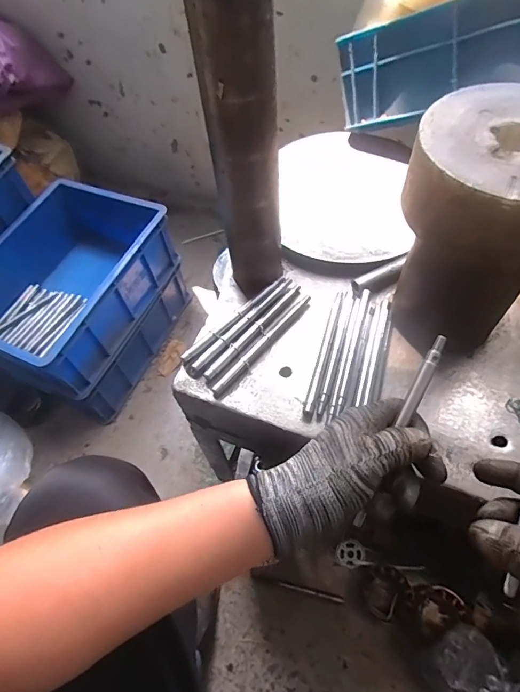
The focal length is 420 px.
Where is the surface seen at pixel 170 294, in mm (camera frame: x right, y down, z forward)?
(-215, -124, 1012)

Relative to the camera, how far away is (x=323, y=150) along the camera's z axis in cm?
62.9

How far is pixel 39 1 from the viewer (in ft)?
3.067

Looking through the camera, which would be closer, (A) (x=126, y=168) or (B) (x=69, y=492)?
(B) (x=69, y=492)

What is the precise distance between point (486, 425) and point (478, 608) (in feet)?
1.401

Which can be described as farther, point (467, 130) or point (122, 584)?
point (467, 130)

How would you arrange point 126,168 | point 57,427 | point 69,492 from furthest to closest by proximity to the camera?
point 126,168
point 57,427
point 69,492

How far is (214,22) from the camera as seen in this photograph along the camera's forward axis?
0.291 meters

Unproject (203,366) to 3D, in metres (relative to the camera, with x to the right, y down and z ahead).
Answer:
(-0.064, 0.023, 0.477)

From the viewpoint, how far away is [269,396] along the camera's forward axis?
0.463 m

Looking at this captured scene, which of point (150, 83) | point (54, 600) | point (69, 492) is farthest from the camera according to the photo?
point (150, 83)

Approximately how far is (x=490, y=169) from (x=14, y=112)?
108.7 cm

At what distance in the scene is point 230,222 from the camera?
1.508ft

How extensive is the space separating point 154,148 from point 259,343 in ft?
3.072

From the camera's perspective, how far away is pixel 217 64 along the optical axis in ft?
1.029

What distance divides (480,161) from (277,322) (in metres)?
0.262

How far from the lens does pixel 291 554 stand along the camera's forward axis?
766 mm

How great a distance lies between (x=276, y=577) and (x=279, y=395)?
45.5 centimetres

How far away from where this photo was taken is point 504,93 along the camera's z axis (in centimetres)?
35.0

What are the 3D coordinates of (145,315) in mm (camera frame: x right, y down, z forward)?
(-247, -65, 912)

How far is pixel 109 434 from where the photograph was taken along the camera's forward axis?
3.003 ft

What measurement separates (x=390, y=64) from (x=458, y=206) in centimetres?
36.5

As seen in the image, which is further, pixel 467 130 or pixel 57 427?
pixel 57 427
